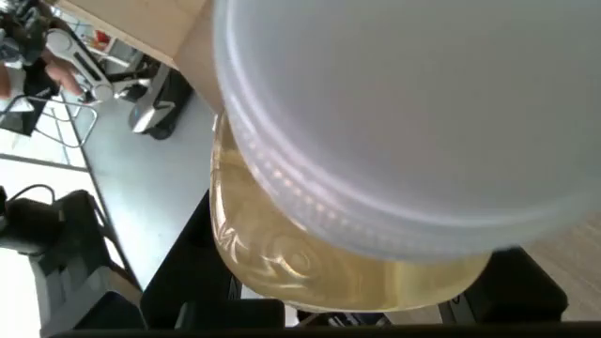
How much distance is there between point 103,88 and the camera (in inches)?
66.50

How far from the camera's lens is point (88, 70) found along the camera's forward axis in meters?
1.599

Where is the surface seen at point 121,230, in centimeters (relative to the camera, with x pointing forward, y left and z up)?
(203.9, 119.1, -42.8)

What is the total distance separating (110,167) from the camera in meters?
2.340

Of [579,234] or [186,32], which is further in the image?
[186,32]

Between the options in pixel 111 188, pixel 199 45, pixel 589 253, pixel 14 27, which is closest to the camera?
pixel 589 253

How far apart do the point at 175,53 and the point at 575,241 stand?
0.811 metres

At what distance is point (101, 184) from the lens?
2.353m

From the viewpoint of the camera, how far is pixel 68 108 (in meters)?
2.939

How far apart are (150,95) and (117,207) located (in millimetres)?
896

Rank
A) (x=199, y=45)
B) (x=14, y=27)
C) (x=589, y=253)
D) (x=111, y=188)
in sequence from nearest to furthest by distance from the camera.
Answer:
(x=589, y=253) → (x=199, y=45) → (x=14, y=27) → (x=111, y=188)

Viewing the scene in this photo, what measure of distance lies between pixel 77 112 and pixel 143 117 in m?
1.671

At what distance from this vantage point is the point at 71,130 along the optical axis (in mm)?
2809

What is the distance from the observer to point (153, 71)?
6.005 ft

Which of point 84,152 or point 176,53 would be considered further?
point 84,152

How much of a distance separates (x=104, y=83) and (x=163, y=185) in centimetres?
65.9

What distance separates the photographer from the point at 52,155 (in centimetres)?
261.7

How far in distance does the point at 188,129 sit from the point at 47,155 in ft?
5.348

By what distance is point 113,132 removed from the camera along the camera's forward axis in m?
2.455

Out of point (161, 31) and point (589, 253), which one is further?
point (161, 31)

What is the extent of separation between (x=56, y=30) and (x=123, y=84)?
408mm

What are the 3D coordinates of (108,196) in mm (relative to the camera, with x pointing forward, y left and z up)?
(2250, 1411, -223)

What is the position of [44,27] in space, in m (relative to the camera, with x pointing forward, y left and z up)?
(1.334, 1.117, 0.609)
